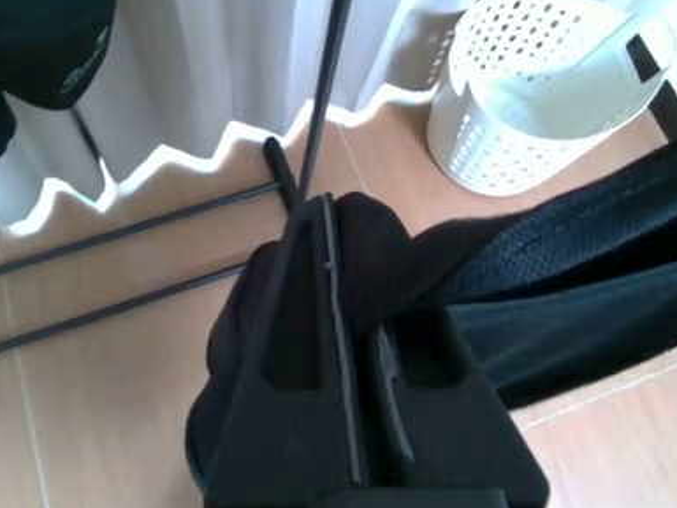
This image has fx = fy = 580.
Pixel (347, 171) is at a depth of 1.37 m.
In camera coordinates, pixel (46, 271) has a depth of 1.18 m.
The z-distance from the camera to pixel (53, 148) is 1.03 m.
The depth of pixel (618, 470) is 1.23 m.
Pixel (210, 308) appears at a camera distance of 1.22 m.
